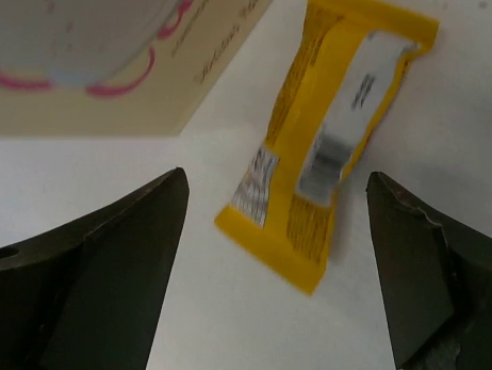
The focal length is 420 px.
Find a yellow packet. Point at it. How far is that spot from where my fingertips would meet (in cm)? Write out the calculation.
Where the fingertips would meet: pixel (276, 182), depth ≈ 14.9 cm
Yellow packet: pixel (361, 43), depth ≈ 17.5 cm
Ahead = object depth - fingertip depth = 17.5 - 14.9 = 2.6 cm
Right of the fingertips ≈ 3.5 cm
Down from the fingertips ≈ -5.5 cm
Total distance = √(ahead² + right² + down²) = √(2.6² + 3.5² + (-5.5)²) = 7.0 cm
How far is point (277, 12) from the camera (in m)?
0.220
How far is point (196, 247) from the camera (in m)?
0.253
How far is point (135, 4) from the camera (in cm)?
16.5
